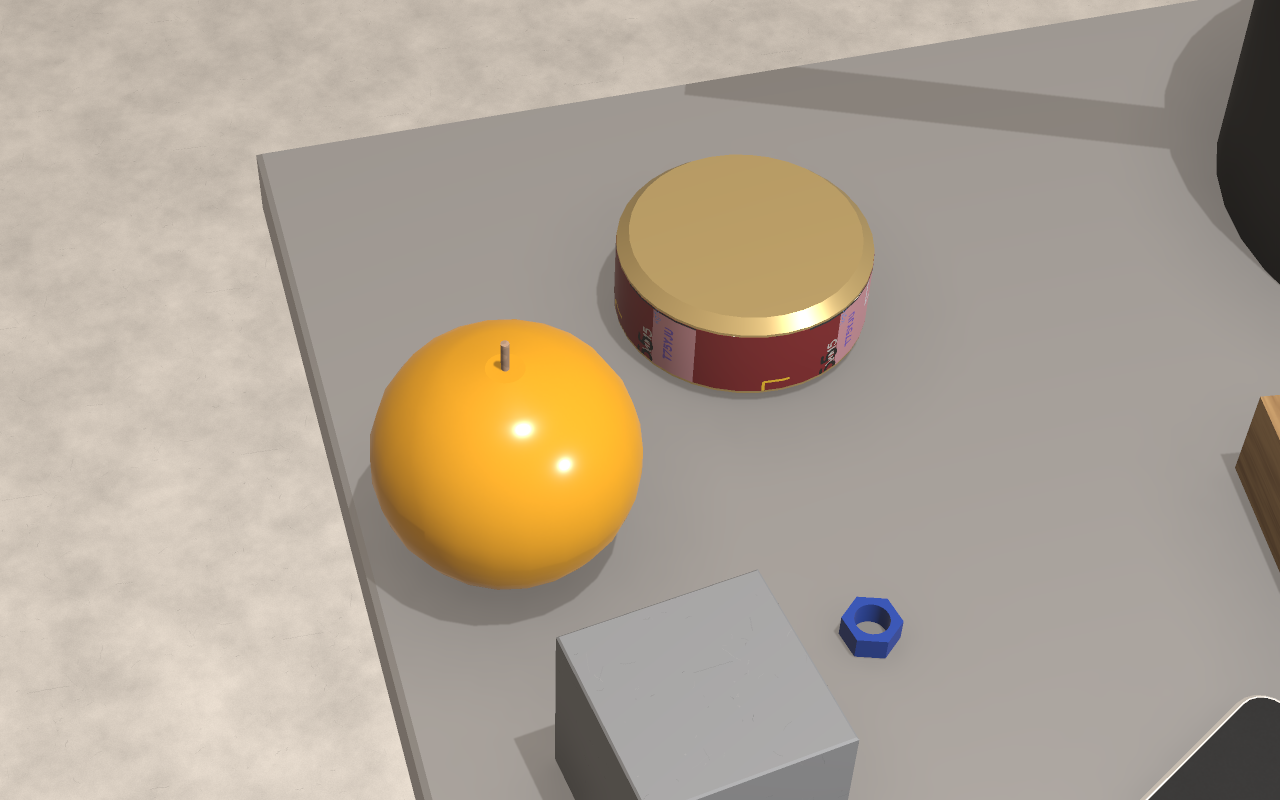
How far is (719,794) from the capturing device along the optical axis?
1.845 ft

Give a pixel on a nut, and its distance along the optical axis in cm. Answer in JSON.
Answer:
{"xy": [874, 614], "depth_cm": 66.8}

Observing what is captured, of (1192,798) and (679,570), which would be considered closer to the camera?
(1192,798)

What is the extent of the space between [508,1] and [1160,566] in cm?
175.5

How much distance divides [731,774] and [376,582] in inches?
6.15

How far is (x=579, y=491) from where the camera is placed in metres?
0.63

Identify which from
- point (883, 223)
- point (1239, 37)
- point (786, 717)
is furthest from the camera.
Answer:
point (1239, 37)

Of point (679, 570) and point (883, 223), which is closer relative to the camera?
point (679, 570)

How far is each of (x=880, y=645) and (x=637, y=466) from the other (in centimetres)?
8.9

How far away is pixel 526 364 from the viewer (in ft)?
2.08

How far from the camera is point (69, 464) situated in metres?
1.91

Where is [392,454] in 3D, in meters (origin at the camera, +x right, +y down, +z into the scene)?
(-0.070, 0.016, 0.636)

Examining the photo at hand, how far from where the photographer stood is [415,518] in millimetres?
636

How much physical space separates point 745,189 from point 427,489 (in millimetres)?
178

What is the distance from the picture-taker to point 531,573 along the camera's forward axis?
64.2 cm

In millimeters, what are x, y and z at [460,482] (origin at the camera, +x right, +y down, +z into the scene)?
(-50, 23, 624)

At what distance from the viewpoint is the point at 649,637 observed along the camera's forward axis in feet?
1.94

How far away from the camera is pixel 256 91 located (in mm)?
2243
